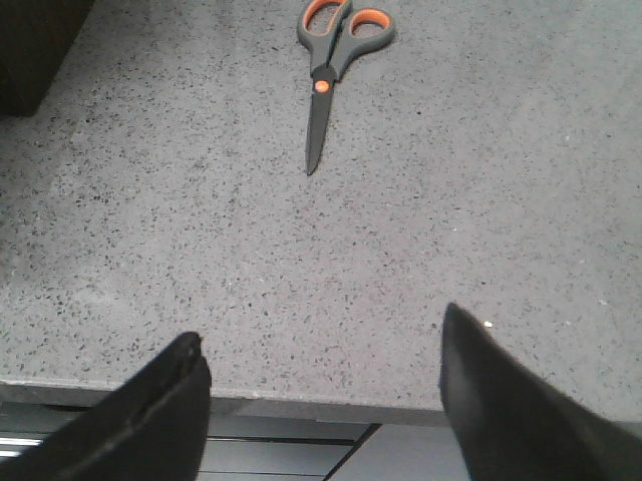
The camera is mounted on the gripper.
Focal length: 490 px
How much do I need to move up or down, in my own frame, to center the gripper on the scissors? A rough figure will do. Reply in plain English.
In the gripper's frame, the scissors sits relative to its pointing line, up or down, at 3 inches up.
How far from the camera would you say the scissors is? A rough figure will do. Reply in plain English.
The estimated depth of the scissors from the camera is 16 inches.
